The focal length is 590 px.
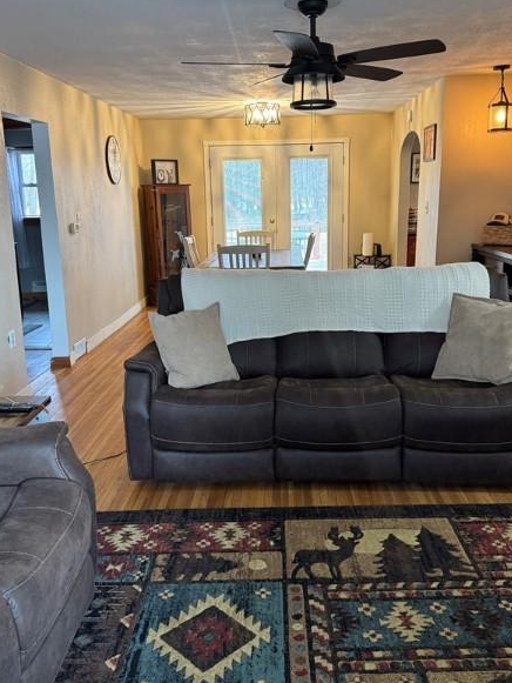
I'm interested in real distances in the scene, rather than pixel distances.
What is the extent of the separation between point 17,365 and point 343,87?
149 inches

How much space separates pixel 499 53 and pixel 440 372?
8.26ft

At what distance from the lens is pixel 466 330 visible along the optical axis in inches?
124

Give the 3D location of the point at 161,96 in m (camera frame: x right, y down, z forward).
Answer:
(-0.93, -2.41, 5.79)

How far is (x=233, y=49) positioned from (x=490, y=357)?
262 centimetres

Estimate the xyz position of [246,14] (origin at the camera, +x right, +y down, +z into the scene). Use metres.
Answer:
(-0.05, -1.77, 3.16)

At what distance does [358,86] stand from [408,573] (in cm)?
454

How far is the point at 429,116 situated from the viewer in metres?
5.57

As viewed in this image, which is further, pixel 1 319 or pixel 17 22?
pixel 1 319

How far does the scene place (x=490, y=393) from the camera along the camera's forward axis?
285cm

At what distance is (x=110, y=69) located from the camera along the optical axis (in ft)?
14.9

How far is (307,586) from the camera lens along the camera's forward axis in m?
2.26

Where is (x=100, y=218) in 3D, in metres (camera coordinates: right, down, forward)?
(-1.60, -1.27, 6.12)

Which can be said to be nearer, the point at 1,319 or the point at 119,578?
the point at 119,578

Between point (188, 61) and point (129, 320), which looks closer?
point (188, 61)

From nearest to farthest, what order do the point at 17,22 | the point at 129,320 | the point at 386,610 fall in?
the point at 386,610
the point at 17,22
the point at 129,320

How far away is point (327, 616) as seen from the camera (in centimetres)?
211

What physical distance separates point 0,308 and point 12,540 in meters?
2.66

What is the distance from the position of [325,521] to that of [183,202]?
228 inches

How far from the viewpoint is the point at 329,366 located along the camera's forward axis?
3.37 m

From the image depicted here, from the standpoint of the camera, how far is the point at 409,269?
3.45 metres

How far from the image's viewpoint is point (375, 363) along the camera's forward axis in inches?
132

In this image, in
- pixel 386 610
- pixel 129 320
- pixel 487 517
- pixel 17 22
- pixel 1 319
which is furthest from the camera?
pixel 129 320
